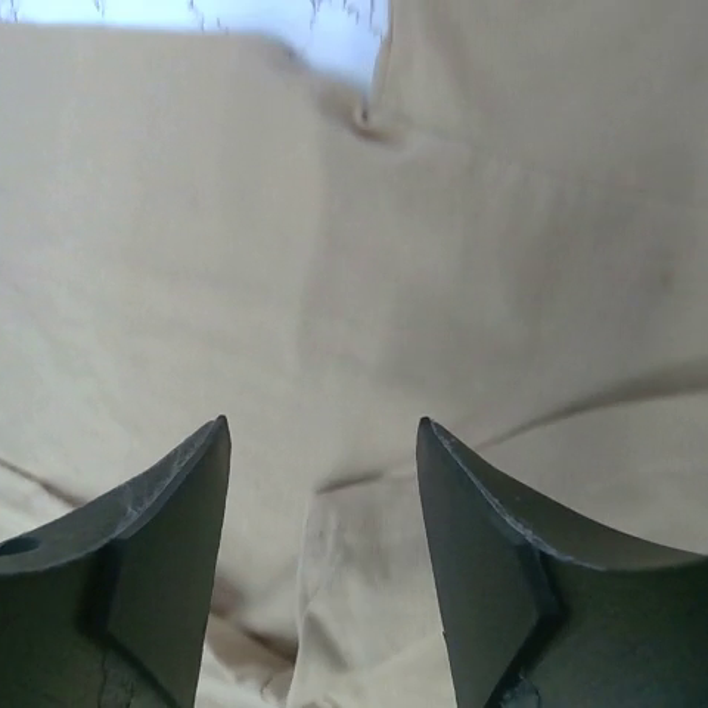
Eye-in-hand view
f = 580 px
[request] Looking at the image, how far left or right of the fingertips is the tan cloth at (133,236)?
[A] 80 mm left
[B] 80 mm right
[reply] A
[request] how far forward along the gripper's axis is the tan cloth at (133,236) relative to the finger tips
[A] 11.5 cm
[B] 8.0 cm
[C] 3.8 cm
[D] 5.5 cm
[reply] A
